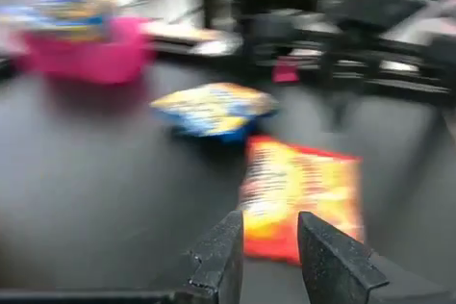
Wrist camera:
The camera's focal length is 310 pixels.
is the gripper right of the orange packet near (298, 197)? no
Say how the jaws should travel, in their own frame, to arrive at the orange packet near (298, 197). right: 4.4 cm / down: 7.5 cm / forward: 18.4 cm
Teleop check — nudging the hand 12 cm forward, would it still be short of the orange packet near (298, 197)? yes
